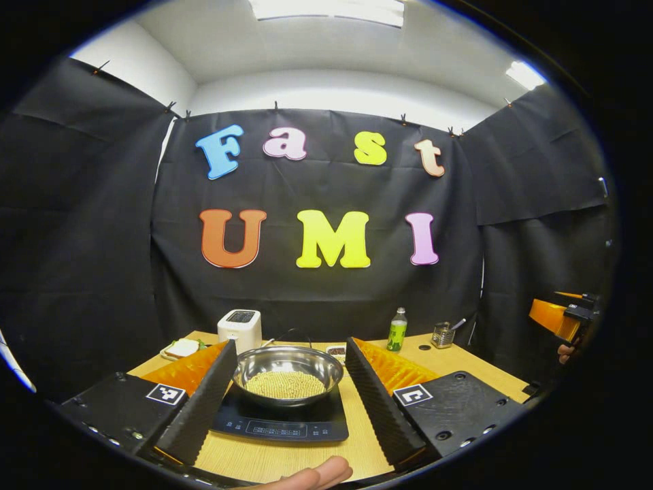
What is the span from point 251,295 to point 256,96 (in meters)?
1.666

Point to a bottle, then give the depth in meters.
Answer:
[398,330], 0.686 meters

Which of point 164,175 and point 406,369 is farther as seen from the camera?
point 164,175

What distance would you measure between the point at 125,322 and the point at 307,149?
1275 millimetres

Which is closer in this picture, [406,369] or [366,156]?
[406,369]

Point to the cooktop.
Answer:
(280, 422)

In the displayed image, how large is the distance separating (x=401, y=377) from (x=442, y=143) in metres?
1.532

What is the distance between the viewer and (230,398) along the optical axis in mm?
326

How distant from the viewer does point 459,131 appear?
1226 mm

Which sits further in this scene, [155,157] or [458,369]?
[155,157]

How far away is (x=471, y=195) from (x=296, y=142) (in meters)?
1.056

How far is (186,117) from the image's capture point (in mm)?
919

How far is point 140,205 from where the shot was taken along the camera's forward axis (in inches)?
28.30

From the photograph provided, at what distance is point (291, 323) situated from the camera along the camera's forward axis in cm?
91.1

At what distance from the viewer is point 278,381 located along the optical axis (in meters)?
0.429

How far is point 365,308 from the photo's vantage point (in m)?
0.971

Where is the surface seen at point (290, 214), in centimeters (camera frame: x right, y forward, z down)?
(-16.5, 98.1, -16.2)

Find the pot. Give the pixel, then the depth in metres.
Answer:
(286,377), 0.453 metres

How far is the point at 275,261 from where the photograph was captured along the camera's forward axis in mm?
945

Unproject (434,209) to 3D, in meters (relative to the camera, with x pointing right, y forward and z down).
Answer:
(0.574, 1.037, -0.212)
